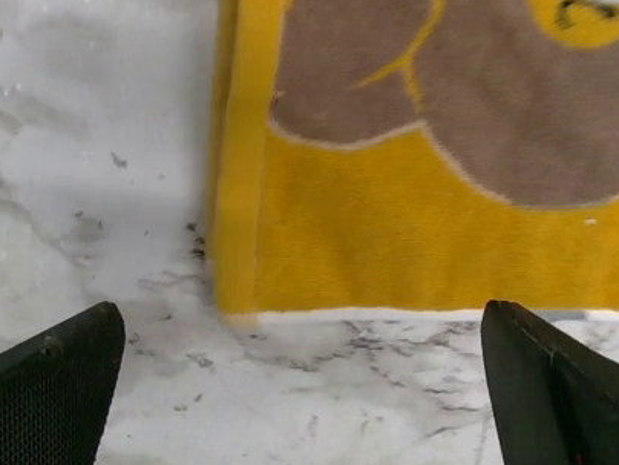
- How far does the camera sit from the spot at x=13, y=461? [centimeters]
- Approximately 9.8 cm.
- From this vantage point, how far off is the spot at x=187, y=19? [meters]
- Approximately 0.217 m.
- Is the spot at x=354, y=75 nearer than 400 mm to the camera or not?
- Yes.
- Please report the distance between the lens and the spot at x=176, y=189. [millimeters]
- Approximately 231 mm.
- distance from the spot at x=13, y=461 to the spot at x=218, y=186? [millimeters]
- Approximately 134 mm.
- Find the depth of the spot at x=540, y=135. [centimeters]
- Approximately 25.5 cm.
